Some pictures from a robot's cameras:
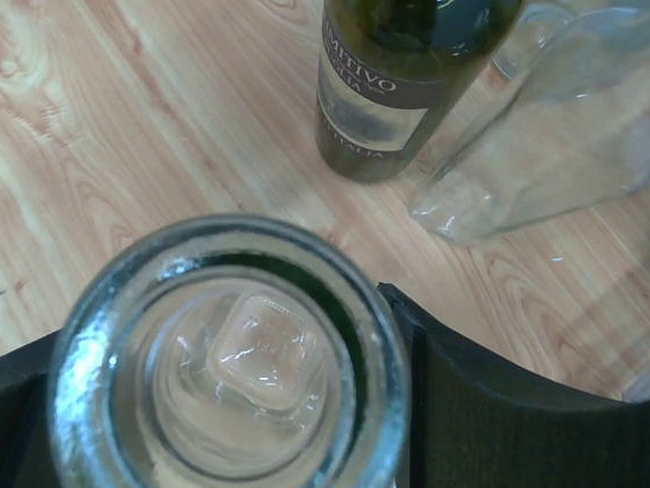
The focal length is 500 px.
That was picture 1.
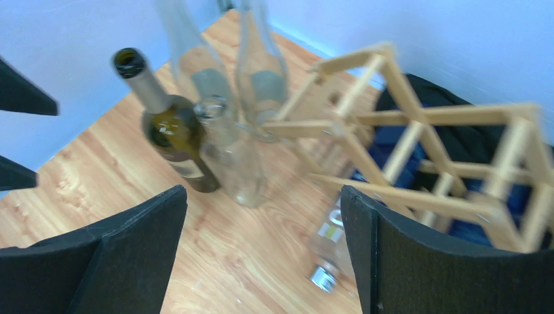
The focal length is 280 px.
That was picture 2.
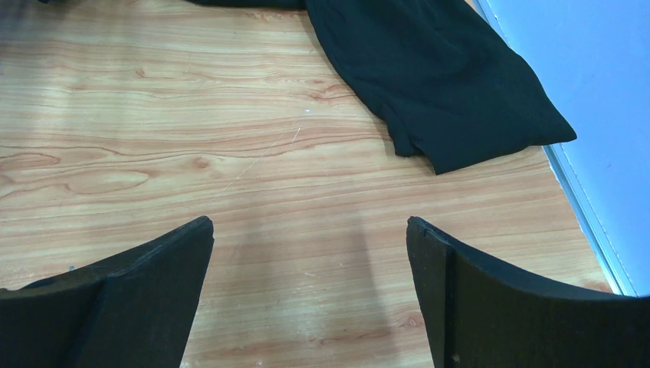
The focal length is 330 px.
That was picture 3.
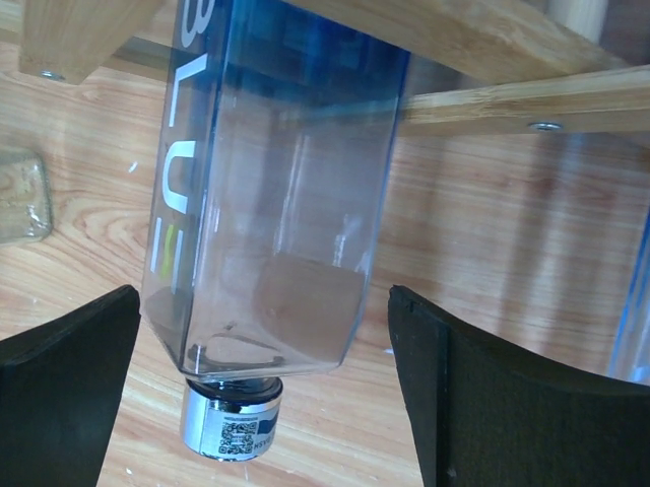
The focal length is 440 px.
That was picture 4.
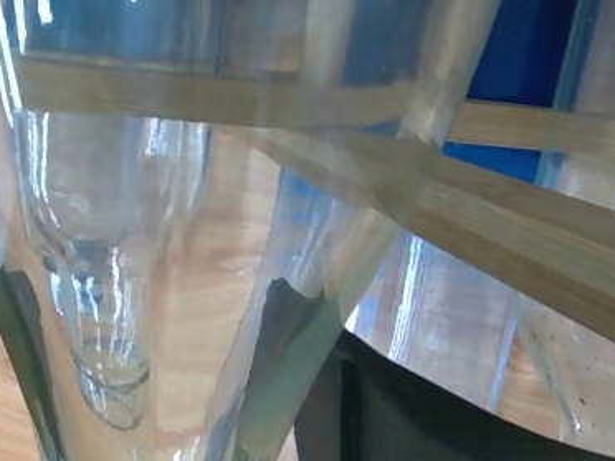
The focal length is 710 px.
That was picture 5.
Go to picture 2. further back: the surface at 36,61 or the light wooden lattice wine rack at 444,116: The surface at 36,61
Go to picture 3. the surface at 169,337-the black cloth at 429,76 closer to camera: The surface at 169,337
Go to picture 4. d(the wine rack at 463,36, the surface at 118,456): 0.27m
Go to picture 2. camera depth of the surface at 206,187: 0.47m
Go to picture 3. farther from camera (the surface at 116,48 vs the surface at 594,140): The surface at 594,140
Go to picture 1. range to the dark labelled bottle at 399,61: 0.18m
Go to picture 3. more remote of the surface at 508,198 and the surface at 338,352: The surface at 508,198
